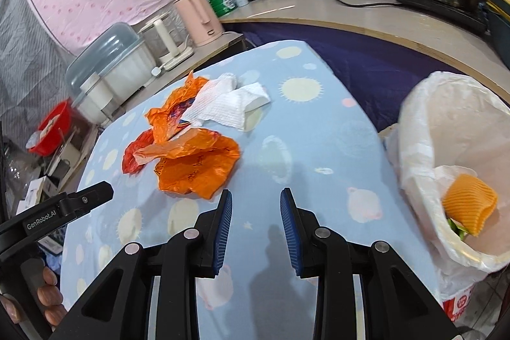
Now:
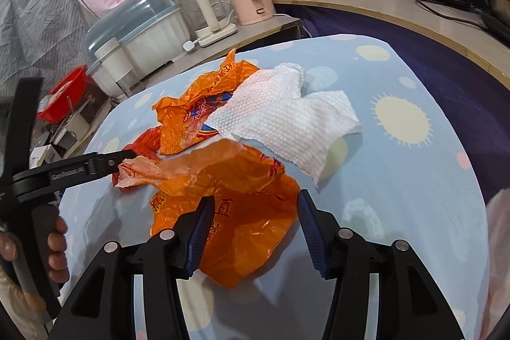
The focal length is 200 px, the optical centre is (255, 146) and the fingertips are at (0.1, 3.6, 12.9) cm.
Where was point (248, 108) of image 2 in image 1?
[205, 104]
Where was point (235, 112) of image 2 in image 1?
[198, 108]
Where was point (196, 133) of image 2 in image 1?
[176, 126]
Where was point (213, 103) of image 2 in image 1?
[184, 106]
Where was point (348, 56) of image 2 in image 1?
[269, 59]
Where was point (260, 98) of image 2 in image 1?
[211, 97]
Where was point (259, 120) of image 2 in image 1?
[211, 108]
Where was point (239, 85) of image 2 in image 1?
[198, 92]
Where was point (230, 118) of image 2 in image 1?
[195, 112]
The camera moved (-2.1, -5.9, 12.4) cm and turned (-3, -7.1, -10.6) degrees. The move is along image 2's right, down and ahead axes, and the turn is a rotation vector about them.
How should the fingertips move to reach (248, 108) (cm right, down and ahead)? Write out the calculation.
Match in image 1: (205, 104)
Lens distortion: too large to triangulate
Depth ≈ 18.7 cm
Right of the camera = (x − centre x) × depth / focal length = (248 − 255) × 18.7 / 200 = -0.7 cm
Down from the camera = (y − centre y) × depth / focal length = (108 − 146) × 18.7 / 200 = -3.6 cm
From the fingertips = (right, down, depth) − fingertips = (-0.7, -3.6, 18.7) − (0.1, 3.6, 12.9) = (-0.8, -7.2, 5.8) cm
Would the fingertips close on that exact spot? no
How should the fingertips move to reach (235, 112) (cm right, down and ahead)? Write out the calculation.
Match in image 1: (198, 108)
Lens distortion: too large to triangulate
Depth ≈ 19.6 cm
Right of the camera = (x − centre x) × depth / focal length = (235 − 255) × 19.6 / 200 = -2.0 cm
Down from the camera = (y − centre y) × depth / focal length = (112 − 146) × 19.6 / 200 = -3.3 cm
From the fingertips = (right, down, depth) − fingertips = (-2.0, -3.3, 19.6) − (0.1, 3.6, 12.9) = (-2.1, -6.9, 6.7) cm
Would the fingertips close on that exact spot? no
